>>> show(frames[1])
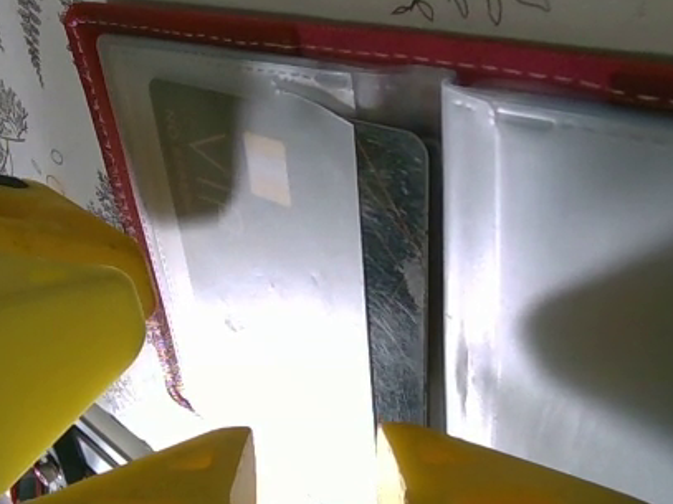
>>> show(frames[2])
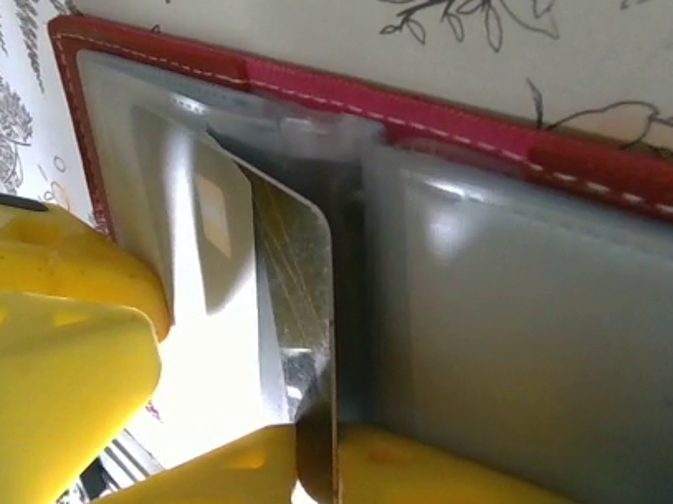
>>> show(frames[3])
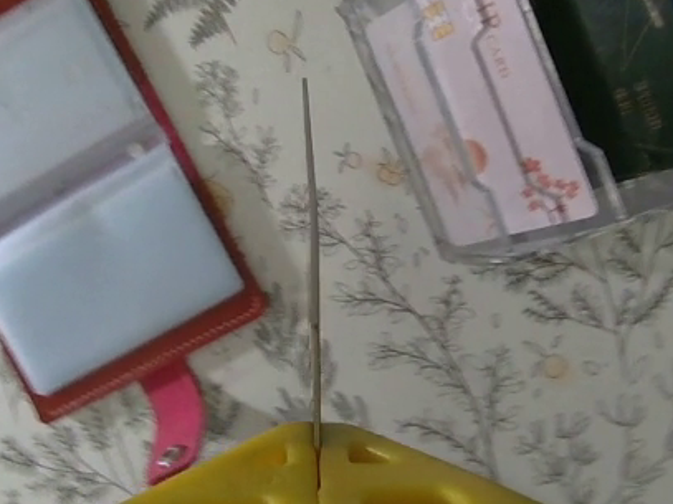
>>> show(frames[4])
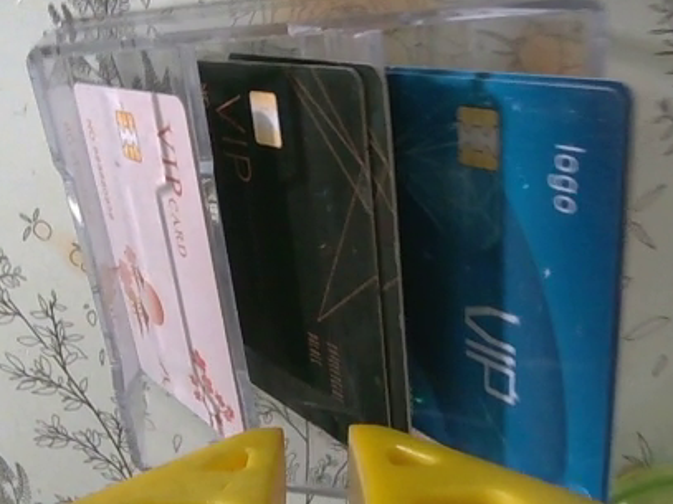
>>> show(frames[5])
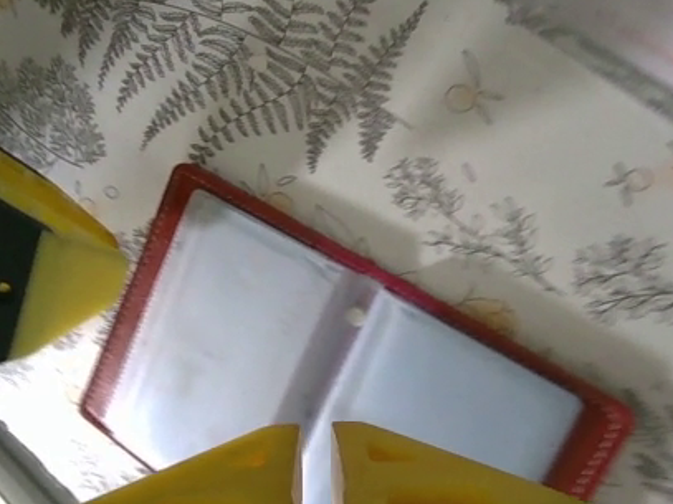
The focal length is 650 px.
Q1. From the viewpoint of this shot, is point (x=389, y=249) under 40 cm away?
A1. Yes

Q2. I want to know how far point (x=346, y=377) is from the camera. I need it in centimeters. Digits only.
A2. 19.8

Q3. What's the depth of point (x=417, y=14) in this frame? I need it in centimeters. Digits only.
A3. 18.8

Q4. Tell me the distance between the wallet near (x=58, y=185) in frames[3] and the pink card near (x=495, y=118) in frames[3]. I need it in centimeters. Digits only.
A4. 16.2

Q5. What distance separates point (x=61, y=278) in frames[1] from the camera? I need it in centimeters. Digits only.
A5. 9.9

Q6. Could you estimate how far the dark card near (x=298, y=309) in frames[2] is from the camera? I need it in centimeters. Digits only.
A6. 9.3

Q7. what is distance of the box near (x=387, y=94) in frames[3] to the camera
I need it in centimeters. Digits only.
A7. 23.3

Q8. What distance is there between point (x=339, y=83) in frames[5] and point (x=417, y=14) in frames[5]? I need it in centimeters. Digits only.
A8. 3.1

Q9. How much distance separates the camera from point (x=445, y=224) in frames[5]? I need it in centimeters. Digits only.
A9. 19.1

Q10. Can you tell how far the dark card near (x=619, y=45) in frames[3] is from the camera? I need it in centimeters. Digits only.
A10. 18.7

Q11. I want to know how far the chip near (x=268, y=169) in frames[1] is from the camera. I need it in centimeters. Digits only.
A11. 10.6

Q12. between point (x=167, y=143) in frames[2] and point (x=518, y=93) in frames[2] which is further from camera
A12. point (x=167, y=143) in frames[2]

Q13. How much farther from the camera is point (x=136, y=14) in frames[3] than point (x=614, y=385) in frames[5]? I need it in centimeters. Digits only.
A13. 6.0

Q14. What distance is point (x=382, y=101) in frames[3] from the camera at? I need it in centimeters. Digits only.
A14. 23.5

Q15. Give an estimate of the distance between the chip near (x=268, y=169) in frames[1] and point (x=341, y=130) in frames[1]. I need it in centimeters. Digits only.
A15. 1.9

